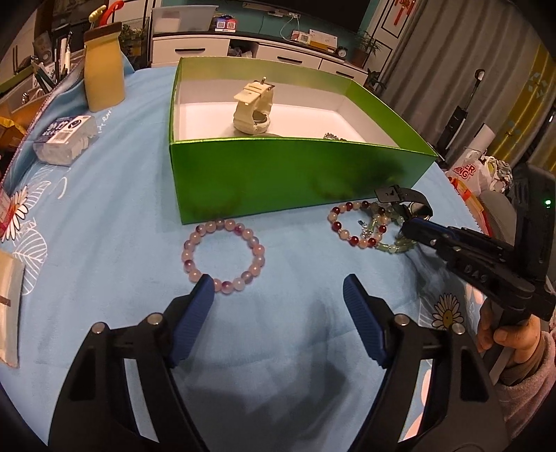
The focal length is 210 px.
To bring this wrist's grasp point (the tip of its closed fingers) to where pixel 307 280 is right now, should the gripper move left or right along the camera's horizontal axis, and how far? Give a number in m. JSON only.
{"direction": "right", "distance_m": 0.021}

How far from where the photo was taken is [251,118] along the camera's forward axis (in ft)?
0.66

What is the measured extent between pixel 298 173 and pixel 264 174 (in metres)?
0.03

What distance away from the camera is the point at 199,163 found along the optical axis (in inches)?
4.22

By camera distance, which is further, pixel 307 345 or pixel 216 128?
pixel 216 128

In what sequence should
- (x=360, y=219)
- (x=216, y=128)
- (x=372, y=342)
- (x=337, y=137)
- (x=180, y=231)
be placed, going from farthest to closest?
(x=337, y=137) > (x=216, y=128) > (x=360, y=219) > (x=180, y=231) > (x=372, y=342)

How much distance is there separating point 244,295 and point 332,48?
2.39 m

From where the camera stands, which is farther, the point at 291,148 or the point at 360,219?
the point at 360,219

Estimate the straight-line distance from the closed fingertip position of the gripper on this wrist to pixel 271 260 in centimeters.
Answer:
2.1

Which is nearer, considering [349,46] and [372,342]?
[372,342]

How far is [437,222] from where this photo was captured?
24.4 cm

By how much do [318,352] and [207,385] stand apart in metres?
0.07

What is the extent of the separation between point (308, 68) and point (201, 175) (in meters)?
0.26

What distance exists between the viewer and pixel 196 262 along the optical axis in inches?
5.26

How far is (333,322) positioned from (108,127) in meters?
0.32

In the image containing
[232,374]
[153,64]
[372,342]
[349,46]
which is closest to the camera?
[372,342]

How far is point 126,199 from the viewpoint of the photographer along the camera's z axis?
0.466ft

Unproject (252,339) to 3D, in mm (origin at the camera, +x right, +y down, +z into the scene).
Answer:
(-15, 72, 114)

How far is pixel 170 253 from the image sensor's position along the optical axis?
132mm

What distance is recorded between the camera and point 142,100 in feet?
0.76

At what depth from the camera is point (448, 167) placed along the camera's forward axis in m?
1.59

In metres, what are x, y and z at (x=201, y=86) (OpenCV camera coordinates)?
(-0.102, -0.179, 0.231)

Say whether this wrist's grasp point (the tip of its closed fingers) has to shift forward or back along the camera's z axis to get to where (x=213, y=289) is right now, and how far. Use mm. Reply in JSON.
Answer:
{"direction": "back", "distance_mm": 19}

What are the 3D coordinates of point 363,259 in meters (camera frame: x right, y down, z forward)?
(0.073, 0.034, 0.171)

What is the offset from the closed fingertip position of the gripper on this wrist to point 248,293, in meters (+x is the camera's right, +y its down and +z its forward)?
(-0.018, 0.013, 0.001)

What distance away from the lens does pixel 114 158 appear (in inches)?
6.36

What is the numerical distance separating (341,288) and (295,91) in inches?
11.23
